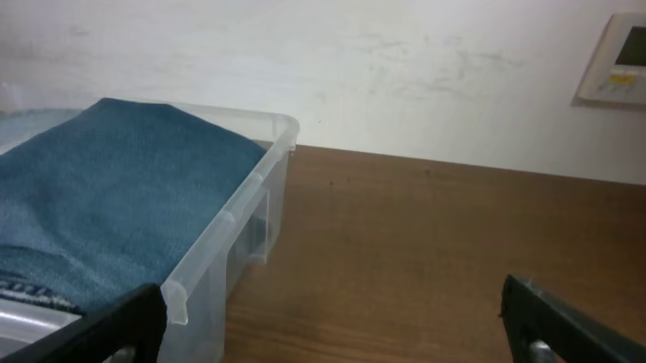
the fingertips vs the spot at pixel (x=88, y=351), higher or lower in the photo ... higher
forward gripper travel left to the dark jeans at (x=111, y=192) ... 15.8 centimetres
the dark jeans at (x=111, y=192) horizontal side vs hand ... left
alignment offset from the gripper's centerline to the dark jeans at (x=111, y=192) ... 16.7 centimetres left, then 4.5 centimetres down
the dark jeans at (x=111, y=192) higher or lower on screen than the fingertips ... higher
